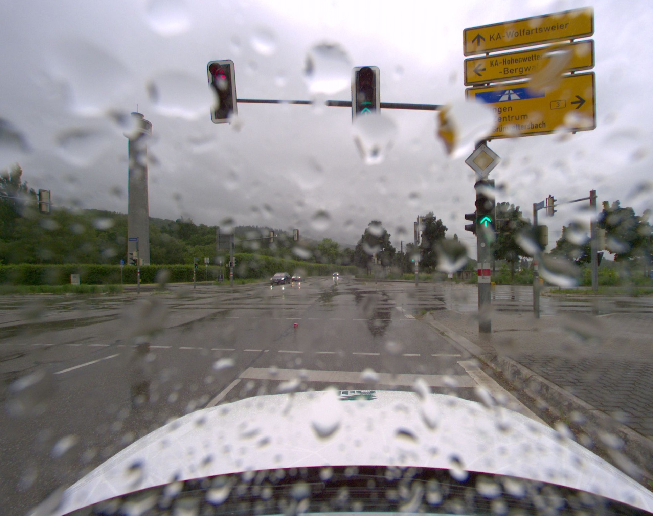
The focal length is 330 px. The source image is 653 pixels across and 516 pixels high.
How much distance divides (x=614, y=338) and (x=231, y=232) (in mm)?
37851

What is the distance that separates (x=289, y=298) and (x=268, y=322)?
8.83 m

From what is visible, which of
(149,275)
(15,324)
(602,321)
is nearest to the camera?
(602,321)

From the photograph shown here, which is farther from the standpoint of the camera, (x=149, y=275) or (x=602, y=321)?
(x=149, y=275)

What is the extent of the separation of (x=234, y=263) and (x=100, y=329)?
30819 millimetres

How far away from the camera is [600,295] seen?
15.9m

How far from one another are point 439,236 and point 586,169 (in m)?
38.2

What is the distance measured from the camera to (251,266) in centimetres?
5057

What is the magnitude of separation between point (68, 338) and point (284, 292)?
15.4m

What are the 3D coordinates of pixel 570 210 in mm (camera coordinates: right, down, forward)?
(5402, -1032, 6962)

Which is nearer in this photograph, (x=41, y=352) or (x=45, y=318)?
(x=41, y=352)

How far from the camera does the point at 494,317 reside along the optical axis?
9568 mm

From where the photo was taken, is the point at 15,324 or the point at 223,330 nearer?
the point at 223,330

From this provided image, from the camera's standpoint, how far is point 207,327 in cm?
902

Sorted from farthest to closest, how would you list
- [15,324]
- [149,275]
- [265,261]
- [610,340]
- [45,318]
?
[265,261]
[149,275]
[45,318]
[15,324]
[610,340]

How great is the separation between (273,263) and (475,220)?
51.2m

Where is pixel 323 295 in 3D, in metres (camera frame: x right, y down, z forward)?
(-0.09, 2.20, 19.08)

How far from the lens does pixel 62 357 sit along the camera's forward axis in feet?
20.2

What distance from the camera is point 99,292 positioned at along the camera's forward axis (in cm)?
2667

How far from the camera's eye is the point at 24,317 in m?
12.6

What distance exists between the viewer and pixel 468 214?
7.72m

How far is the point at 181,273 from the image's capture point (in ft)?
164

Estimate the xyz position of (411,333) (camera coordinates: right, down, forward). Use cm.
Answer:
(200, 175, 754)
